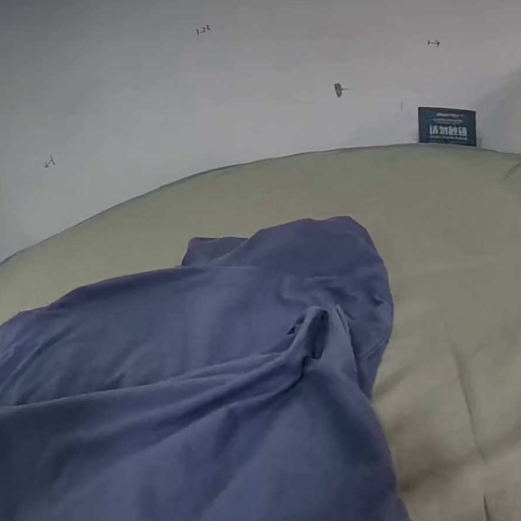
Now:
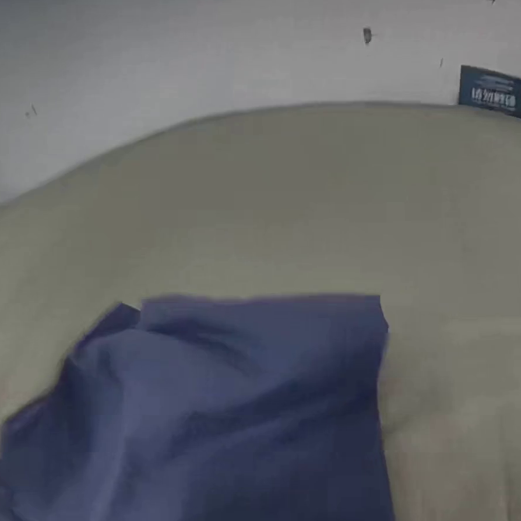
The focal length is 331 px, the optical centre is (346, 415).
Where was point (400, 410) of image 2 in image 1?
[380, 308]
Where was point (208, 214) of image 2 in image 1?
[245, 236]
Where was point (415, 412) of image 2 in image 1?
[388, 308]
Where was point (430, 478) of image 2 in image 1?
[400, 332]
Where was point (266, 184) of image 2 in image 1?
[281, 217]
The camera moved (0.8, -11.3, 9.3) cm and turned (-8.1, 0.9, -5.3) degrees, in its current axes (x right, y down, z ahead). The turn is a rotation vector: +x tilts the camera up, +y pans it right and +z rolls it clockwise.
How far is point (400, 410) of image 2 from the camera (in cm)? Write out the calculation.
In image 1: (380, 308)
Lens distortion: small
Corrected for the turn = (380, 308) rotated by (8.1, -0.9, 5.3) degrees = (389, 257)
Parallax in y = 257 − 410 = -153 px
Pixels from centre = 257 − 415 = -158 px
Depth = (focal length × move down − pixels from centre × move ahead) / parallax = (331 × (-11.3) − (-158) × 9.3) / (-153) = (-3740.3 − (-1469.4)) / (-153) = -2270.9 / (-153) = 14.8 cm
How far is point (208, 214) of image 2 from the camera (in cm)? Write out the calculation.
In image 1: (245, 236)
Lens distortion: too large to triangulate
Estimated depth ≈ 23.4 cm
